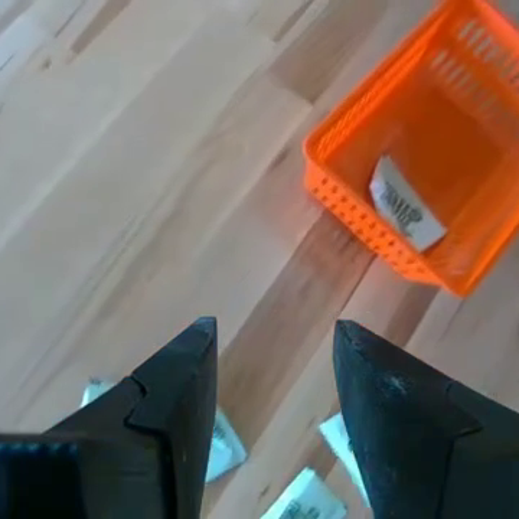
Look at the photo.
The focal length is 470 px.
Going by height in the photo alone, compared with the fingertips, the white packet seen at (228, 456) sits lower.
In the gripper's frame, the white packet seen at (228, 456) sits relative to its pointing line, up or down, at 0.131m down.
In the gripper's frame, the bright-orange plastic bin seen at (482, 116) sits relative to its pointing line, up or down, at 0.043m up.
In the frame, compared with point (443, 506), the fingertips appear higher.
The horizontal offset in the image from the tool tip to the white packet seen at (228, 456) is 0.017m left.
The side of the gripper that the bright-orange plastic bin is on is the right.
